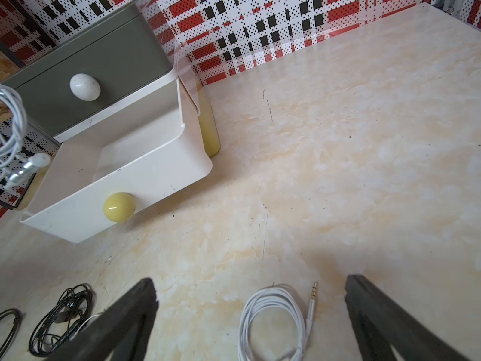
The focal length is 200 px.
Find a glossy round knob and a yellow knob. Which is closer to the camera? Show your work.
Glossy round knob: pixel (84, 85), depth ≈ 23.7 cm
Yellow knob: pixel (120, 202), depth ≈ 20.6 cm
Depths: 20.6 < 23.7
Closer to the camera: yellow knob
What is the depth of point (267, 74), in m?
0.492
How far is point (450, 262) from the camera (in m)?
0.174
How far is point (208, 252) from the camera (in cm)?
26.2
